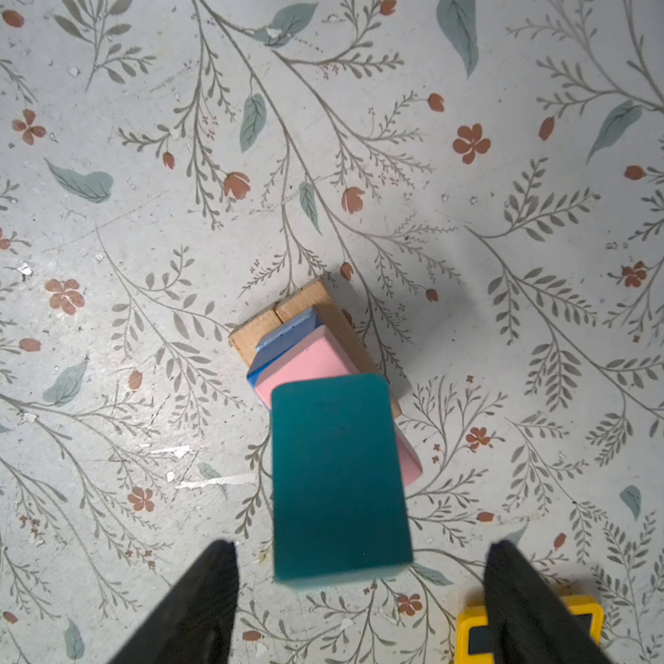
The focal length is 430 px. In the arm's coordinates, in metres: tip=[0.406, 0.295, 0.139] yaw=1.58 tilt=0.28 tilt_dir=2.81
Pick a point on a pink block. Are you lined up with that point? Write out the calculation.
Pink block: at (316, 359)
Where the gripper would land: (359, 565)
Offset right in the image ≈ -0.009 m
Offset up in the image ≈ 0.028 m
Image right, in the arm's axes = (cos(yaw), sin(yaw)) = (cos(1.58), sin(1.58)) = (-0.009, 1.000)
Image up, in the arm's axes = (-sin(yaw), cos(yaw)) = (-1.000, -0.009)
Move = offset right * image right + offset up * image up = -0.009 * (-0.009, 1.000) + 0.028 * (-1.000, -0.009) = (-0.028, -0.009) m
Goal = tip + move = (0.406, 0.295) + (-0.028, -0.009) = (0.378, 0.286) m
Length of the move = sqrt((-0.028)^2 + (-0.009)^2) = 0.029 m
Lined up (within 0.02 m)? 0.029 >= 0.02, so no
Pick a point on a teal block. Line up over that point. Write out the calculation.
Teal block: at (337, 506)
Where the gripper would land: (359, 565)
Offset right in the image ≈ -0.004 m
Offset up in the image ≈ 0.011 m
Image right, in the arm's axes = (cos(yaw), sin(yaw)) = (cos(1.58), sin(1.58)) = (-0.009, 1.000)
Image up, in the arm's axes = (-sin(yaw), cos(yaw)) = (-1.000, -0.009)
Move = offset right * image right + offset up * image up = -0.004 * (-0.009, 1.000) + 0.011 * (-1.000, -0.009) = (-0.011, -0.004) m
Goal = tip + move = (0.406, 0.295) + (-0.011, -0.004) = (0.395, 0.291) m
Length of the move = sqrt((-0.011)^2 + (-0.004)^2) = 0.012 m
Already lined up (within 0.02 m)? 0.012 < 0.02, so yes
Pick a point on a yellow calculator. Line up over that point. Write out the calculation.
Yellow calculator: at (472, 649)
Where the gripper would land: (359, 565)
Offset right in the image ≈ 0.076 m
Offset up in the image ≈ -0.156 m
Image right, in the arm's axes = (cos(yaw), sin(yaw)) = (cos(1.58), sin(1.58)) = (-0.009, 1.000)
Image up, in the arm's axes = (-sin(yaw), cos(yaw)) = (-1.000, -0.009)
Move = offset right * image right + offset up * image up = 0.076 * (-0.009, 1.000) + (-0.156) * (-1.000, -0.009) = (0.155, 0.077) m
Goal = tip + move = (0.406, 0.295) + (0.155, 0.077) = (0.561, 0.372) m
Length of the move = sqrt(0.155^2 + 0.077^2) = 0.173 m
Already lined up (within 0.02 m)? 0.173 >= 0.02, so no
